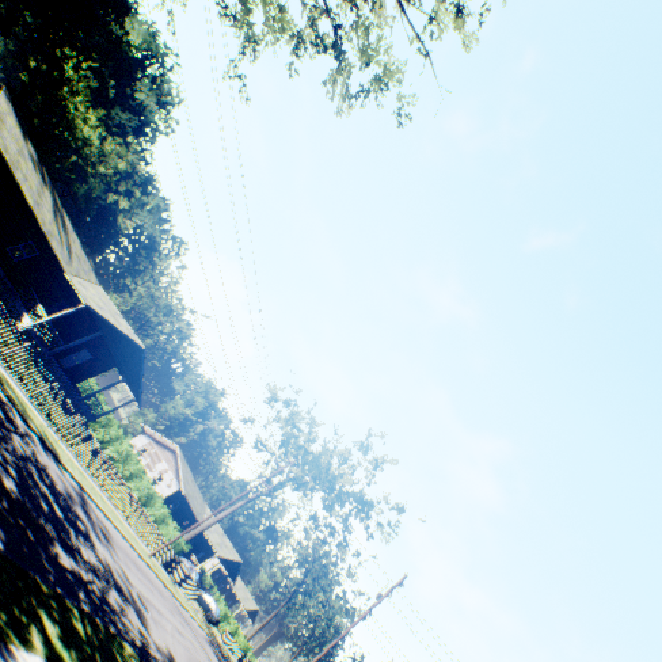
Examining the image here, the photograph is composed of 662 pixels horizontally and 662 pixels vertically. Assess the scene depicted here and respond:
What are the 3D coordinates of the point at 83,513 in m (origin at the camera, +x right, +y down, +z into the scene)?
(-9.82, 7.36, 17.00)

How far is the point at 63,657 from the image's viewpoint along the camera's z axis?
300 inches

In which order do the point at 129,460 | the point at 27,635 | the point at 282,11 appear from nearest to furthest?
the point at 27,635 < the point at 282,11 < the point at 129,460

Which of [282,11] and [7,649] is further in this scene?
[282,11]

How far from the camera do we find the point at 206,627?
39271 mm

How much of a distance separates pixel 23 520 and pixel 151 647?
8.13 m

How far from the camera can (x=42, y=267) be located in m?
32.6

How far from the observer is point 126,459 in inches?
1577

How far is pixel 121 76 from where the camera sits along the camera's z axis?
76.4 metres

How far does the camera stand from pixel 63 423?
2167cm

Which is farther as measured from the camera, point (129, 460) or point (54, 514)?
point (129, 460)

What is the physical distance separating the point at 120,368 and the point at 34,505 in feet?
80.8

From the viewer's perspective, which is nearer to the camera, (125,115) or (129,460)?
(129,460)

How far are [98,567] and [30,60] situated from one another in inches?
3015

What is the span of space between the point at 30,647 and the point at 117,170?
69.9 m

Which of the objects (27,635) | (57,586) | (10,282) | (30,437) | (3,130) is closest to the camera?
(27,635)

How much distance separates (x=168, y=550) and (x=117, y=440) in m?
13.4

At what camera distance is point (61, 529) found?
12801mm

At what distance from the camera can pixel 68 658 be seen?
7.80 m

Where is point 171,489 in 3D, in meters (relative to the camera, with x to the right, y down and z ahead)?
(-18.63, 18.85, 50.00)

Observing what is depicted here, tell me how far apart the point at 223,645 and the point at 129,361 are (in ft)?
118

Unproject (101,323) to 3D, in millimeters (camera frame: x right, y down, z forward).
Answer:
(-16438, -257, 31929)

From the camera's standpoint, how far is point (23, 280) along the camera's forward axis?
3219cm
